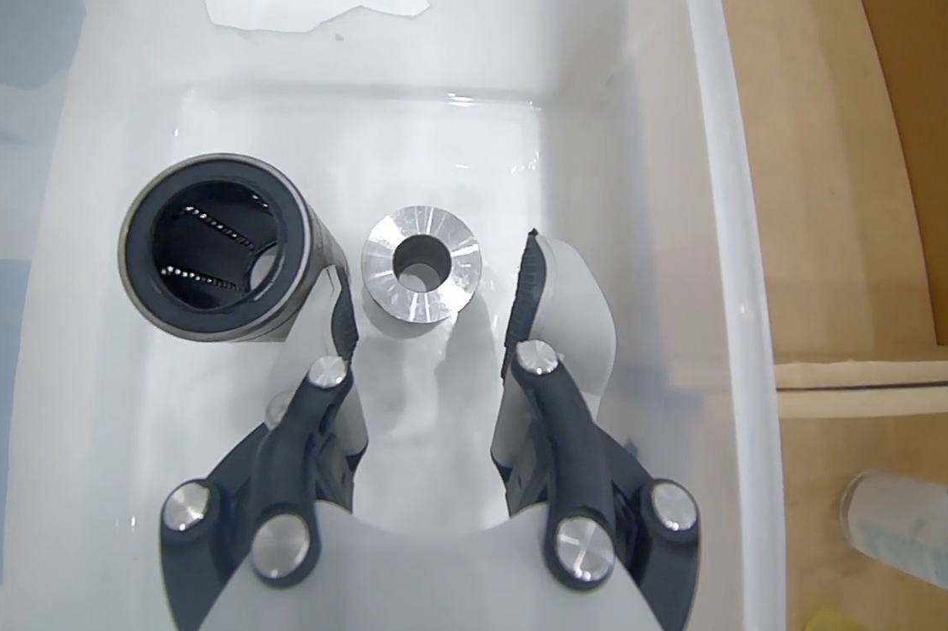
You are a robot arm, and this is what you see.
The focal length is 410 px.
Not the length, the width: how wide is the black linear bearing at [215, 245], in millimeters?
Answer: 54 millimeters or so.
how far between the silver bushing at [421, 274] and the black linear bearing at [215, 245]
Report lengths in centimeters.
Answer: It comes to 7.0 centimeters.
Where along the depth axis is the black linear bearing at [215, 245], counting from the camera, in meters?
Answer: Roughly 0.135 meters from the viewpoint.
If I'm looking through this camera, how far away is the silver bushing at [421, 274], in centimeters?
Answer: Around 14.1 centimeters.
